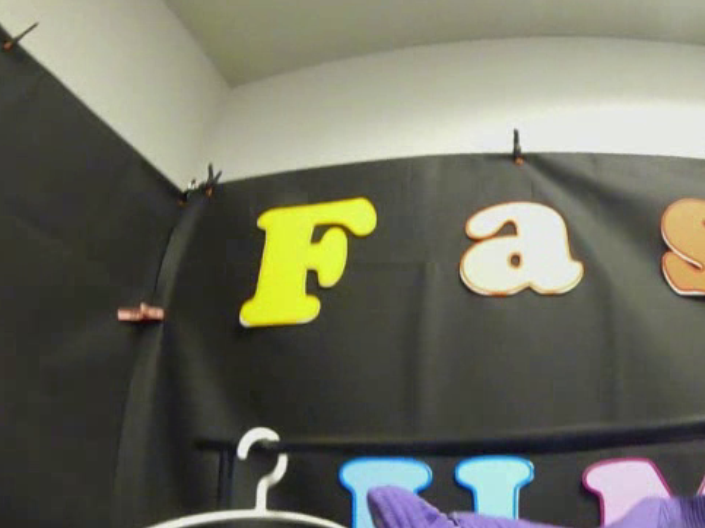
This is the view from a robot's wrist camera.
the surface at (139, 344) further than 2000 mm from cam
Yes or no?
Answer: No
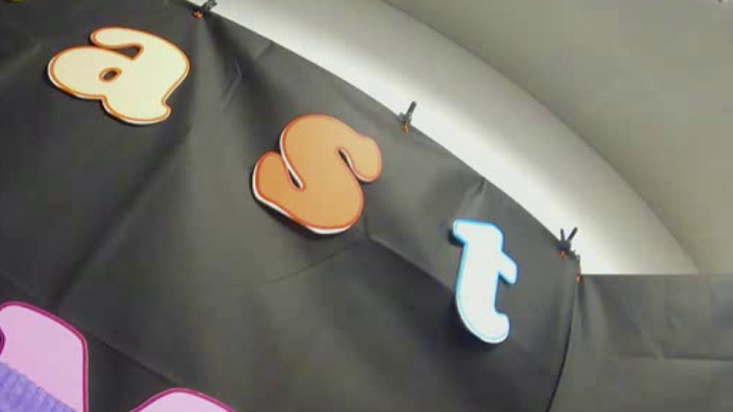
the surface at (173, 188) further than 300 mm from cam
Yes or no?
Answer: Yes
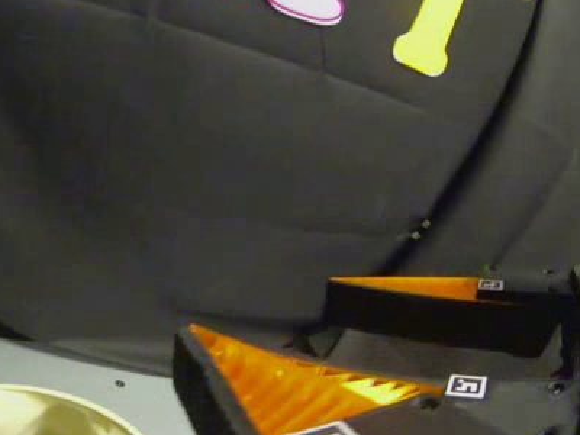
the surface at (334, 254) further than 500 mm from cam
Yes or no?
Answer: Yes
